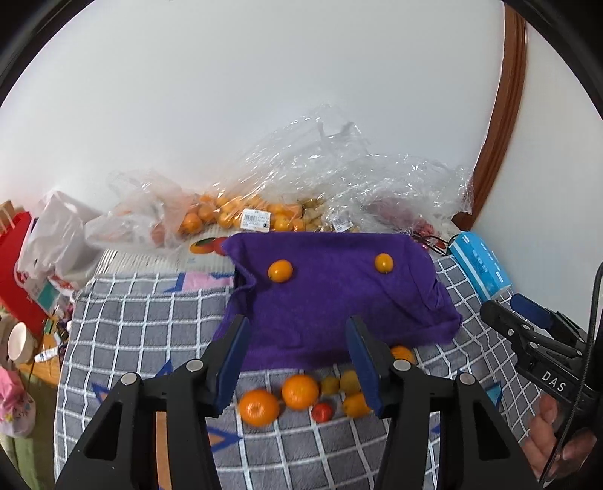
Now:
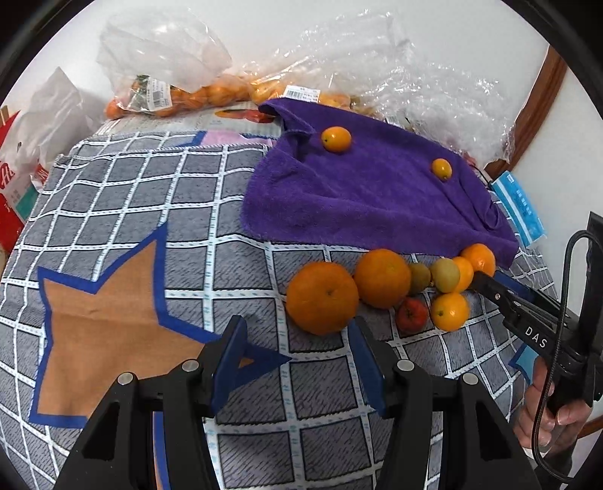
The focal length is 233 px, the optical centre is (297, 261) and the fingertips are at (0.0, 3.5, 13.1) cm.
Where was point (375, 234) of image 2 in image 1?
[298, 362]
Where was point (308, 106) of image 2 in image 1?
[259, 239]
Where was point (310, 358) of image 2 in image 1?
[256, 437]
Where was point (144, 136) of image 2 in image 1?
[141, 278]
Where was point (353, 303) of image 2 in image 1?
[274, 412]
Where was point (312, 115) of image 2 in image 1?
[261, 249]
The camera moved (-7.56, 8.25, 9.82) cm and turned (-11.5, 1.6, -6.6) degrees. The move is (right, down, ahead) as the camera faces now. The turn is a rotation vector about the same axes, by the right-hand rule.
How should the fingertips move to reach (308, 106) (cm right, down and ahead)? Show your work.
Same point in image 1: (259, 239)
Lens distortion: too large to triangulate
Depth by eye ≈ 25.1 cm
Right of the camera ≈ 1.4 cm
Down from the camera ≈ -20.1 cm
Offset = (right, down, depth) - fingertips = (1.4, -20.1, 25.1) - (0.0, 3.5, 13.1) = (1.4, -23.6, 12.0) cm
If I closed now, would that point be between the fingertips? no
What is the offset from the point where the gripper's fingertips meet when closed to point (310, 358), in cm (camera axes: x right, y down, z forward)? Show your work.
Same point in image 1: (256, 437)
Lens distortion: too large to triangulate
Depth by eye ≈ 12.2 cm
Right of the camera ≈ 0.7 cm
Down from the camera ≈ 5.4 cm
Offset = (right, down, depth) - fingertips = (0.7, 5.4, 12.2) - (0.0, 3.5, 13.1) = (0.7, 1.9, -0.9) cm
If I closed now, would that point be between the fingertips? maybe
